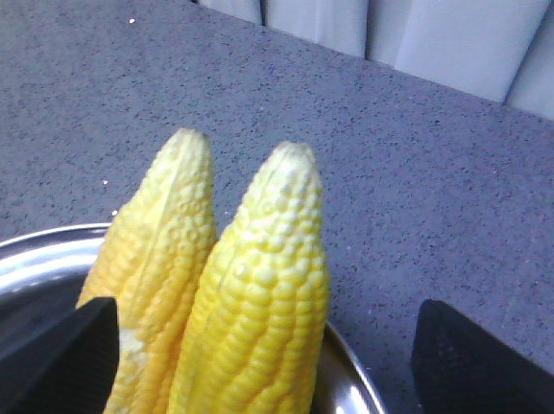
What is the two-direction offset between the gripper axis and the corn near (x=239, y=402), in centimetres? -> Left: 1.0 centimetres, then down: 3.3 centimetres.
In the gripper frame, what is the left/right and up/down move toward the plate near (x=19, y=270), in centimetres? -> Left: 11.5 centimetres, then down: 3.3 centimetres.
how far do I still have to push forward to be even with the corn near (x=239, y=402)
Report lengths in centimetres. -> 1.4 centimetres.
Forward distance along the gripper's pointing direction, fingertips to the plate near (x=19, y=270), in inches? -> 3.9 inches.
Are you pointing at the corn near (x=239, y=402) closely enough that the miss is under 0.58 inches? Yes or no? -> No.
